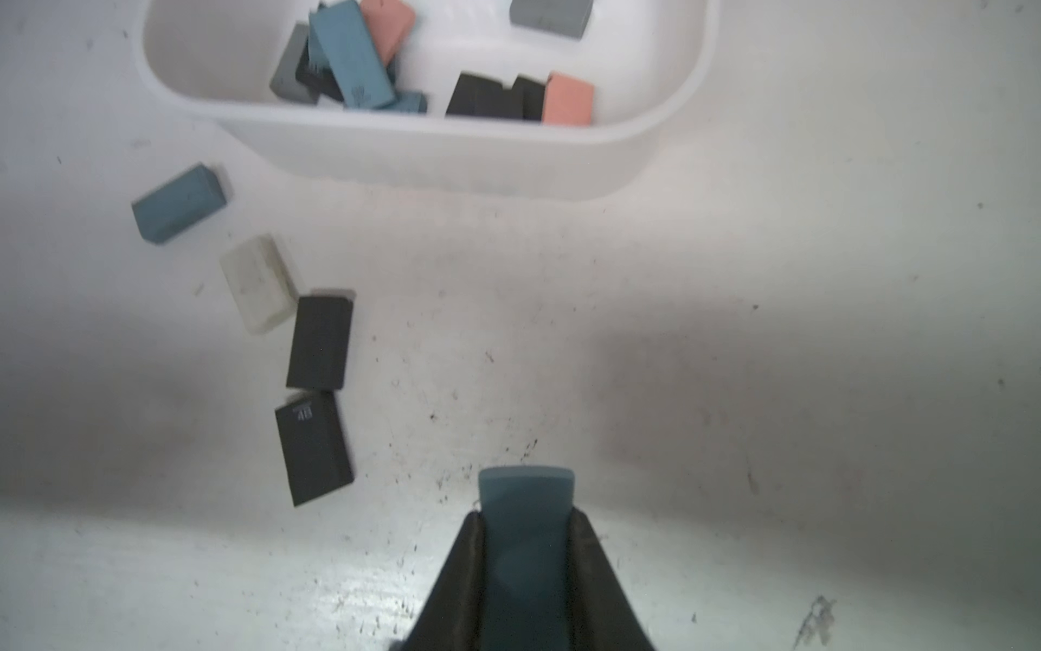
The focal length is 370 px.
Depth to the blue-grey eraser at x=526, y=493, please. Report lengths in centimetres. About 8.6 centimetres
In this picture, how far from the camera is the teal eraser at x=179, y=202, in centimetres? About 20.5 centimetres
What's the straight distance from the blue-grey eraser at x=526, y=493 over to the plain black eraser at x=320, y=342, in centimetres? About 14.2 centimetres
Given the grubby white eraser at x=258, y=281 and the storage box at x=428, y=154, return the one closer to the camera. The storage box
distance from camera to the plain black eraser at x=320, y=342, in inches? About 7.2 inches
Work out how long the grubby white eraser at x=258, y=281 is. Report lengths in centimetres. About 4.8 centimetres
